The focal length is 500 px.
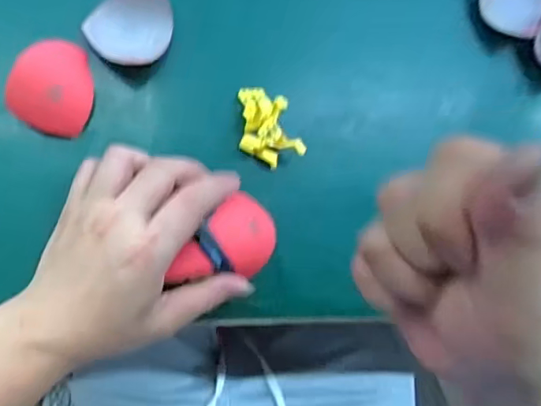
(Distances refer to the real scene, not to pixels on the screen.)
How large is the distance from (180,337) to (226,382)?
0.211 ft

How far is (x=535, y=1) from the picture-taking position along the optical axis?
1.442 feet

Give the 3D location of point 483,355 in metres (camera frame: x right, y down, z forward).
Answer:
(0.077, 0.058, 0.201)

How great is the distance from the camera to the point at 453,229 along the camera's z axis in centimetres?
18.1

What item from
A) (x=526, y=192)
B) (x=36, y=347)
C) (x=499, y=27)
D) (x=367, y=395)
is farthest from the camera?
(x=367, y=395)

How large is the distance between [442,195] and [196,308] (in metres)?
0.178

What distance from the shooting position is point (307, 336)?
1.776 feet

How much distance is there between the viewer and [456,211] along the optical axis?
0.586ft

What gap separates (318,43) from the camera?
0.417 meters

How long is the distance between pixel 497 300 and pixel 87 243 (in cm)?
20.4

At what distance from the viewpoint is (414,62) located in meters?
0.424

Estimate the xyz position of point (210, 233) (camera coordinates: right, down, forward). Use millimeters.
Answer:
(-39, 20, 308)

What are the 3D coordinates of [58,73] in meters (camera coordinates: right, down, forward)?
(-0.142, -0.087, 0.316)

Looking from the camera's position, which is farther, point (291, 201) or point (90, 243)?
point (291, 201)

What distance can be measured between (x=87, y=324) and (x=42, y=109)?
15.2 centimetres

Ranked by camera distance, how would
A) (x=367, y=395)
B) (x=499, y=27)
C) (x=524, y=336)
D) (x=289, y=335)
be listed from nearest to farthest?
(x=524, y=336), (x=499, y=27), (x=367, y=395), (x=289, y=335)

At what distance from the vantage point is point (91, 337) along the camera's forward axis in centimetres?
26.8

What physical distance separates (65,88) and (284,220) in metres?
0.180

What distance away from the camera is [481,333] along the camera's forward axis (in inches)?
7.53

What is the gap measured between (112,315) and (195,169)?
0.345 feet

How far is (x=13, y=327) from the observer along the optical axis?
259 millimetres

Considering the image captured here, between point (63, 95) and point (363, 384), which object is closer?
point (63, 95)

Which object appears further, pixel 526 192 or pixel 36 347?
pixel 36 347
